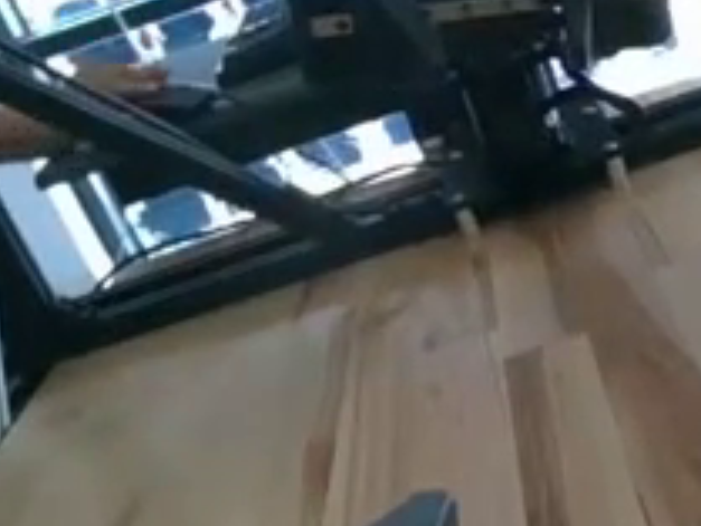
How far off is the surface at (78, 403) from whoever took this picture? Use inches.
28 inches
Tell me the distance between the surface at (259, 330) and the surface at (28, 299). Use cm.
17 centimetres
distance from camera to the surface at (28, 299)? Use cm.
79 centimetres
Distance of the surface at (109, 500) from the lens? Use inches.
22 inches
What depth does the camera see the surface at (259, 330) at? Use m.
0.71 metres
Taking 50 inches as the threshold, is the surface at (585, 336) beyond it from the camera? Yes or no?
no
